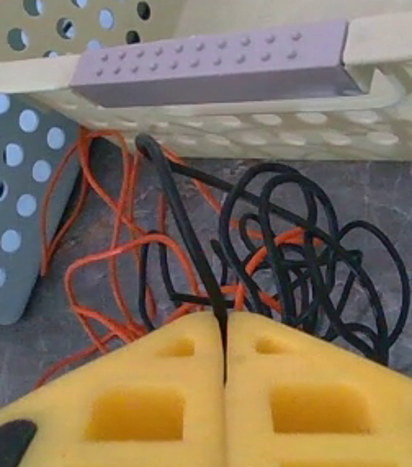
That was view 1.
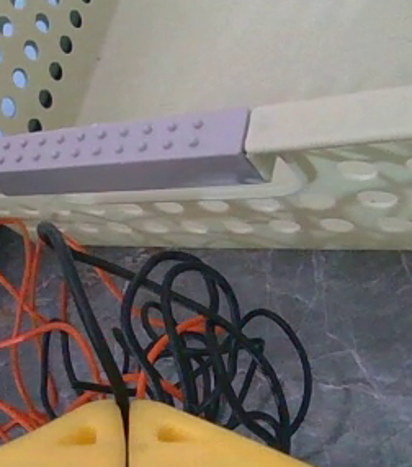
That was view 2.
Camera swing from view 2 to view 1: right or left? left
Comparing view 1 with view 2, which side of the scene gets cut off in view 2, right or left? left
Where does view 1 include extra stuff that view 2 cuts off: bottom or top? bottom
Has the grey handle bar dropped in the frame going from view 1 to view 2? yes
